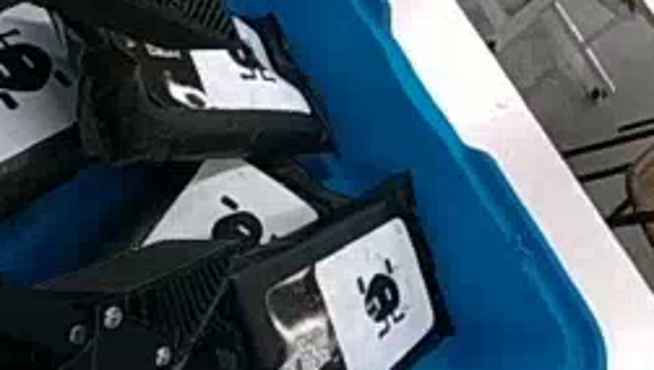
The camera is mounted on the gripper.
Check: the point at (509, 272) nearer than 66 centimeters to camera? yes
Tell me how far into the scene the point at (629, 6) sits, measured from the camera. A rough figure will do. 125 centimeters
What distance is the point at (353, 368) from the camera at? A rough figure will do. 23 centimeters
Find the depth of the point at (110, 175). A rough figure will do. 26 centimeters
